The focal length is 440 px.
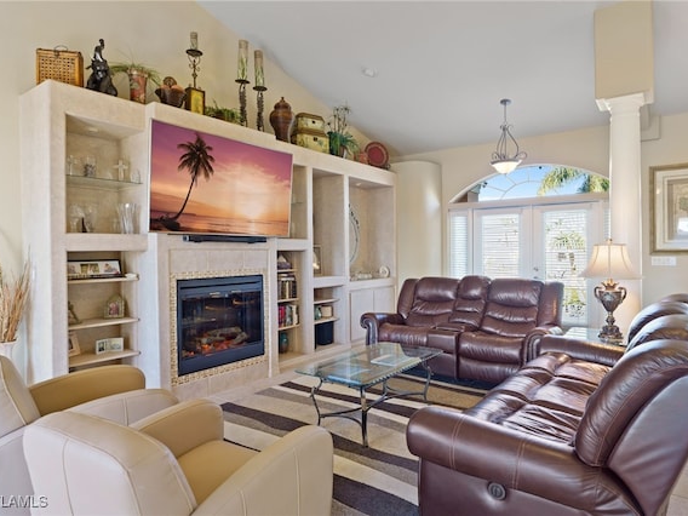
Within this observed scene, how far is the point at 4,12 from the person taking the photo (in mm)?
3322

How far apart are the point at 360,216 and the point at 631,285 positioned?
12.9 feet

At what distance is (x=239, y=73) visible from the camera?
4864 mm

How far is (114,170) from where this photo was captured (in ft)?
12.9

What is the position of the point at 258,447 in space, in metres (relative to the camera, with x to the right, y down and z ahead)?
(-0.55, 1.22, 2.87)

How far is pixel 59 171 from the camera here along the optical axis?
3.25m

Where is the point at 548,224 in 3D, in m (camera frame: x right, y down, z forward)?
(2.87, -0.47, 6.19)

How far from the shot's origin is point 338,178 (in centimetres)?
583

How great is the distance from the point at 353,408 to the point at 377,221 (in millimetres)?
3915

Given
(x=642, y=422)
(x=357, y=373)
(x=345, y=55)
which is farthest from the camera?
(x=345, y=55)

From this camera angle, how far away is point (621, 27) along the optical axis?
354 centimetres

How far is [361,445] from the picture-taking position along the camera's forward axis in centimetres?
284

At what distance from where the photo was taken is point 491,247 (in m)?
6.61

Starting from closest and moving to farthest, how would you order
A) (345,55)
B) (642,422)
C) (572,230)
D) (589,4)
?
(642,422), (589,4), (345,55), (572,230)

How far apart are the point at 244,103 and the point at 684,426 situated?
443 cm

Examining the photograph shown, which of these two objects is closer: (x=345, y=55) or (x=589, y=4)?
(x=589, y=4)

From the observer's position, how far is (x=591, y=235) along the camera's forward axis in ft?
19.3

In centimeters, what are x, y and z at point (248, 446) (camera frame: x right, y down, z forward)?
(-62, 123, 289)

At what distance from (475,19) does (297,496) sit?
410 cm

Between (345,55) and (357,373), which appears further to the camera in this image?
(345,55)

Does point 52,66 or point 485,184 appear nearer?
point 52,66

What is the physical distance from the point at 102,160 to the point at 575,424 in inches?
159

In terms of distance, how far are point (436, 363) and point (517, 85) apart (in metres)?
3.20
